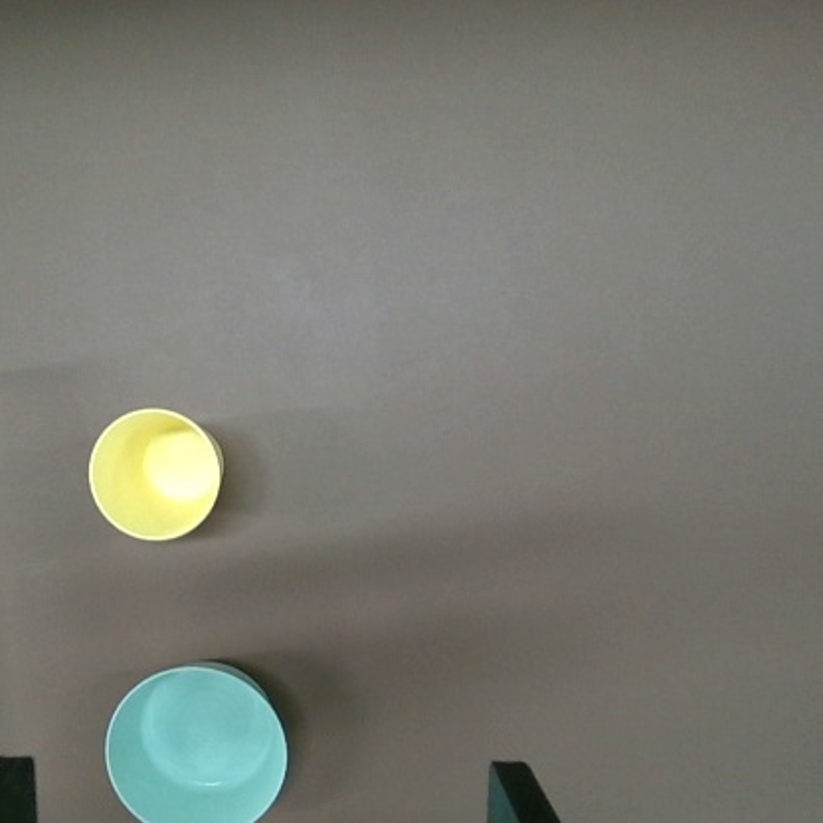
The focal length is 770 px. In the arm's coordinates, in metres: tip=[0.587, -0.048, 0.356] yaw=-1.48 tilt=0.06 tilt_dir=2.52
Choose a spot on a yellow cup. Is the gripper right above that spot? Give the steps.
Yellow cup: at (153, 475)
Going straight down, the gripper lands at: (319, 504)
Error right in the picture ≈ -0.113 m
Error up in the picture ≈ 0.022 m
Picture right, in the arm's axes = (cos(yaw), sin(yaw)) = (cos(-1.48), sin(-1.48)) = (0.091, -0.996)
Picture up, in the arm's axes = (-sin(yaw), cos(yaw)) = (0.996, 0.091)
Move = error right × picture right + error up × picture up = -0.113 × (0.091, -0.996) + 0.022 × (0.996, 0.091) = (0.012, 0.115) m
Goal = tip + move = (0.587, -0.048) + (0.012, 0.115) = (0.599, 0.067) m
Length of the move = √(0.012² + 0.115²) = 0.116 m
Lined up (within 0.02 m)? 0.116 ≥ 0.02, so no
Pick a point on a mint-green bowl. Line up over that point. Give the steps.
Mint-green bowl: at (196, 752)
Going straight down, the gripper lands at: (319, 504)
Error right in the picture ≈ -0.092 m
Error up in the picture ≈ -0.178 m
Picture right, in the arm's axes = (cos(yaw), sin(yaw)) = (cos(-1.48), sin(-1.48)) = (0.091, -0.996)
Picture up, in the arm's axes = (-sin(yaw), cos(yaw)) = (0.996, 0.091)
Move = error right × picture right + error up × picture up = -0.092 × (0.091, -0.996) + (-0.178) × (0.996, 0.091) = (-0.186, 0.075) m
Goal = tip + move = (0.587, -0.048) + (-0.186, 0.075) = (0.401, 0.027) m
Length of the move = √((-0.186)² + 0.075²) = 0.201 m
Lined up before the move (within 0.02 m)? 0.201 ≥ 0.02, so no
